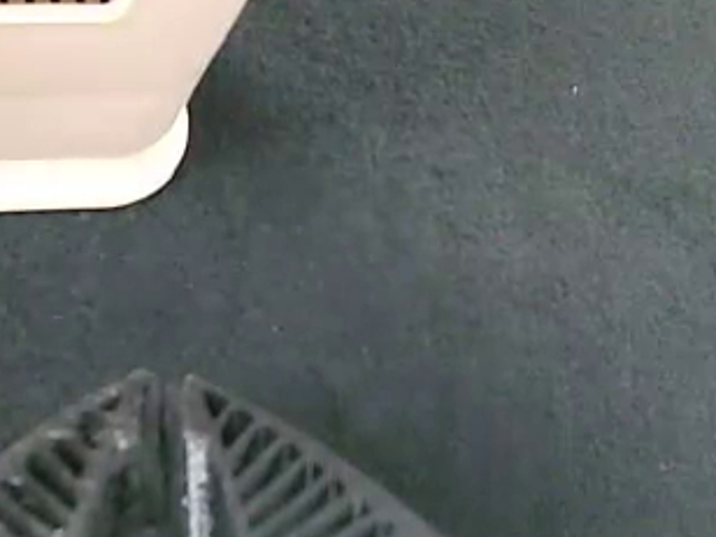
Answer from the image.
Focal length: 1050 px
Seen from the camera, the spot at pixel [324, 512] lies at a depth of 10.3 centimeters.
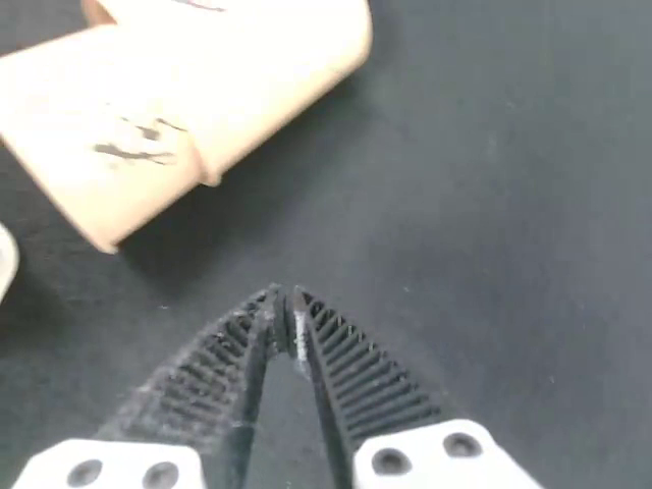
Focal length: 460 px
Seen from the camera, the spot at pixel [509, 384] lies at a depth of 23.4 centimeters.
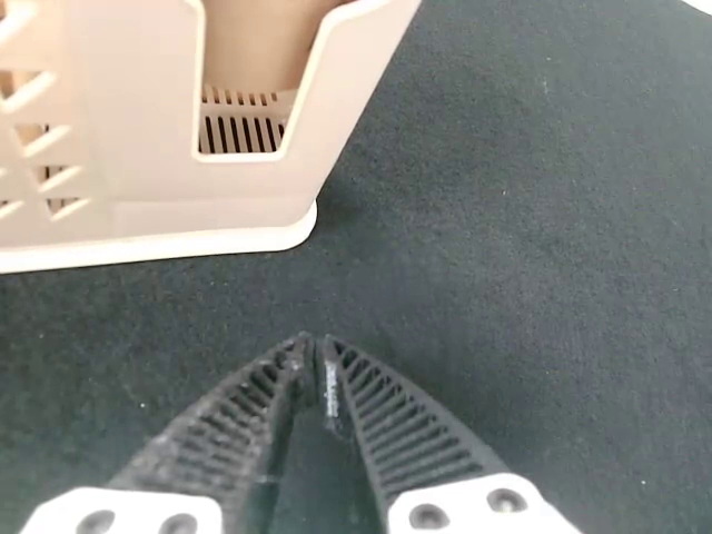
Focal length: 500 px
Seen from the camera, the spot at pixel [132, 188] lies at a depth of 13.2 centimeters.
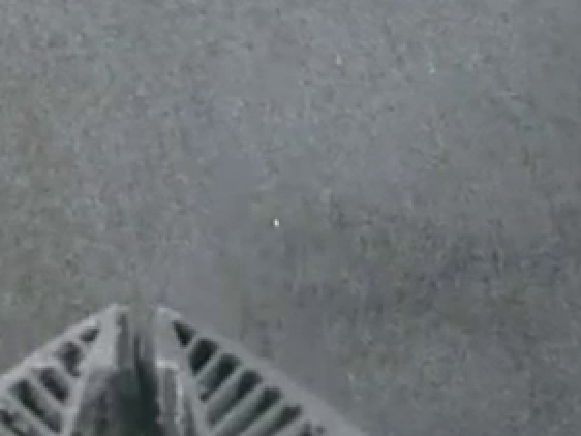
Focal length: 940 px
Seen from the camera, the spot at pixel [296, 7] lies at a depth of 18.5 centimeters.
